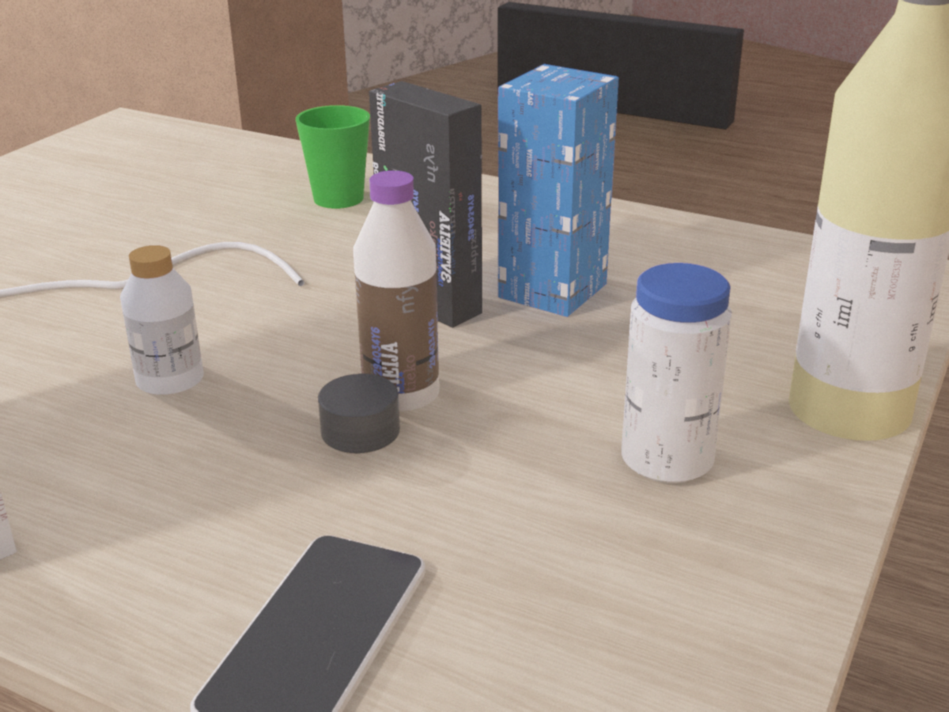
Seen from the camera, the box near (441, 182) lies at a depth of 903 mm.
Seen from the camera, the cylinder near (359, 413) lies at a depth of 792 mm.
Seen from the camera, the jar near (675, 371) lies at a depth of 724 mm.
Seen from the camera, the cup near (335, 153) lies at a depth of 1146 mm.
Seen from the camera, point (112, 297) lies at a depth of 1015 mm.
